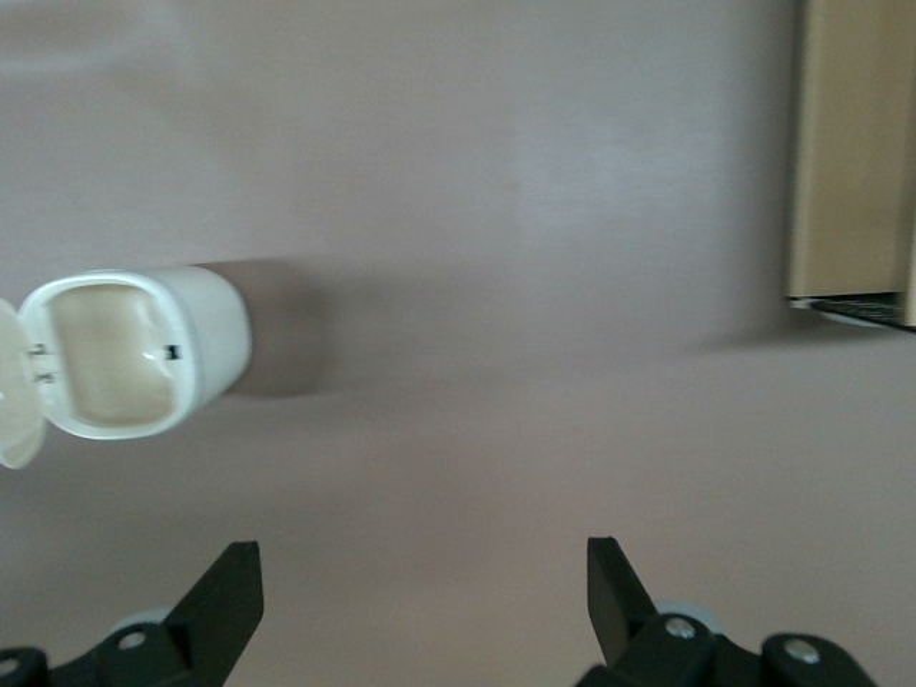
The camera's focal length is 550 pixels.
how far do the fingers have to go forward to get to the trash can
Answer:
10.9 inches
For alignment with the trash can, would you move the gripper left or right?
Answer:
left
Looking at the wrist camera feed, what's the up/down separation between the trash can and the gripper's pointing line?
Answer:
up: 0.4 inches
